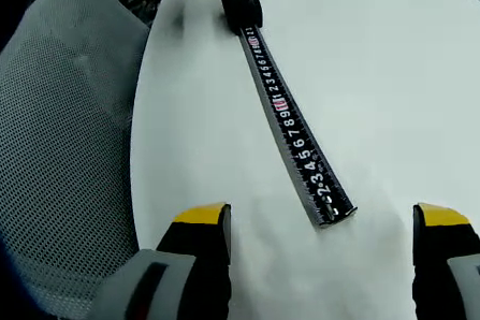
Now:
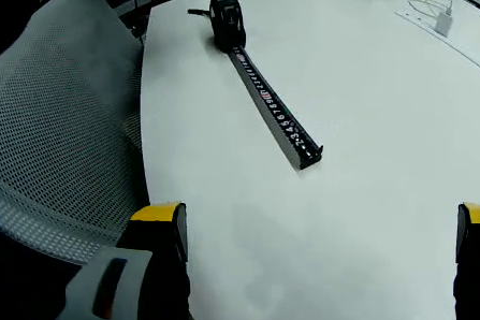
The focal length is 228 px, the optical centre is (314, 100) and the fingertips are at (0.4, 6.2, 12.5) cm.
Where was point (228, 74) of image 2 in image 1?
[237, 61]
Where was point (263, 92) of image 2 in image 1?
[270, 83]
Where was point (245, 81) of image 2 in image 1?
[252, 69]
